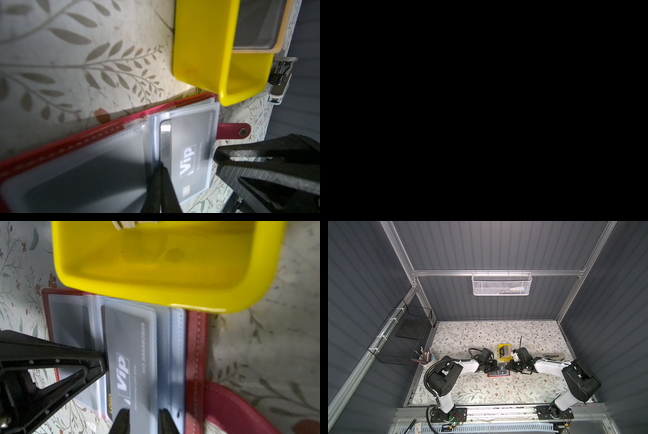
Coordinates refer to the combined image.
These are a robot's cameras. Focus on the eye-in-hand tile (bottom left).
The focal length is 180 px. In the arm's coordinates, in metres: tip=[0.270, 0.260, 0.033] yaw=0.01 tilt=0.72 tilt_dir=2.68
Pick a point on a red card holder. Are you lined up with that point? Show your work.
Red card holder: pixel (196, 352)
Going straight down, the gripper lands at: (160, 406)
Error right in the picture: about 0.018 m
Error up in the picture: about 0.034 m
Picture right, in the arm's axes = (cos(yaw), sin(yaw)) = (cos(0.01), sin(0.01)) = (1.000, 0.010)
Picture up, in the arm's axes = (-sin(yaw), cos(yaw)) = (-0.010, 1.000)
Move = error right * picture right + error up * picture up = 0.018 * (1.000, 0.010) + 0.034 * (-0.010, 1.000) = (0.018, 0.034) m
New position = tip + move = (0.270, 0.260) + (0.018, 0.034) = (0.288, 0.294) m
Distance to move = sqrt(0.018^2 + 0.034^2) = 0.038 m
Lined up (within 0.02 m)? 0.038 >= 0.02, so no
